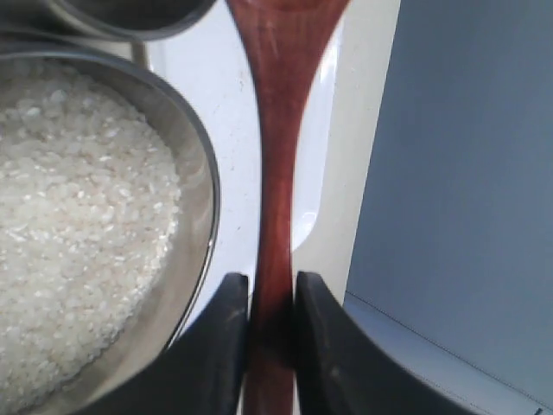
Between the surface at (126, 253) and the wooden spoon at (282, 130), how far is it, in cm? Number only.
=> 9.6
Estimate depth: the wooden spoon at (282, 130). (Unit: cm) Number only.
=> 10.3
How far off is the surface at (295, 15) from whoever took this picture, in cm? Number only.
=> 9.7
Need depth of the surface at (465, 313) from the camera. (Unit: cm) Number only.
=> 89.4
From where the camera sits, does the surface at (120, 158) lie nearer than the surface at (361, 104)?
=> yes
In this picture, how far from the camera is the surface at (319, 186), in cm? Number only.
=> 40.8
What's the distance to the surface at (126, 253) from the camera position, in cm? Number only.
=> 16.7
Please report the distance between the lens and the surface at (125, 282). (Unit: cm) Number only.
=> 17.1
